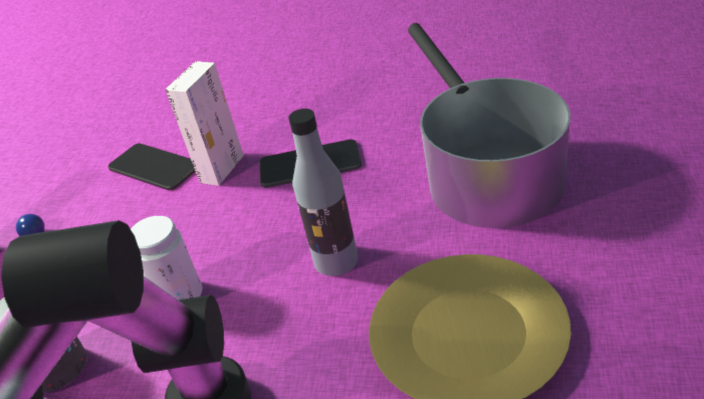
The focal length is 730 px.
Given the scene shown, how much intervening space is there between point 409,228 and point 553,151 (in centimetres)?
22.1

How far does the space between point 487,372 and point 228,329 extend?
325 millimetres

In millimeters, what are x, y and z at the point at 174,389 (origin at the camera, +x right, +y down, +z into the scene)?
(-195, 209, 807)

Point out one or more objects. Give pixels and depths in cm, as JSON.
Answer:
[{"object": "jar", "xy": [167, 257], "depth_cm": 88.8}, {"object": "phone", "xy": [153, 166], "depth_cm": 120.3}, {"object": "box", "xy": [205, 122], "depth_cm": 109.0}, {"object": "ball", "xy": [29, 224], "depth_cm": 108.9}]

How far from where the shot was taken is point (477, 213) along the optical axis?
964mm

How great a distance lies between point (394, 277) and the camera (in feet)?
3.057

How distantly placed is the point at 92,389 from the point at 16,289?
1.331ft

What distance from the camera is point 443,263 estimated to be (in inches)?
36.03

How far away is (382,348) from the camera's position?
82.9cm

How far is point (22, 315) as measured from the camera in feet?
1.687

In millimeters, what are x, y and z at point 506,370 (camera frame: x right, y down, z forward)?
(169, 187, 789)

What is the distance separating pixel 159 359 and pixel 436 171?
1.435ft

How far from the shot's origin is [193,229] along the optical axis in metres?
1.073

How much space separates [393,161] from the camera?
1124 mm

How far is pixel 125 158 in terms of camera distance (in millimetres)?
1235
